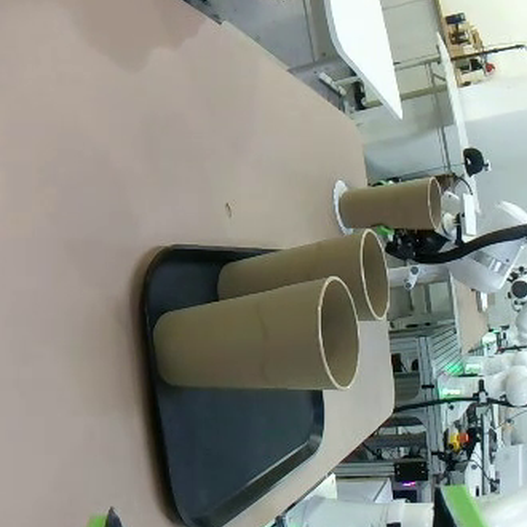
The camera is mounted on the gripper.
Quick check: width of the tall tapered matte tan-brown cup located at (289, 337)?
7.1 centimetres

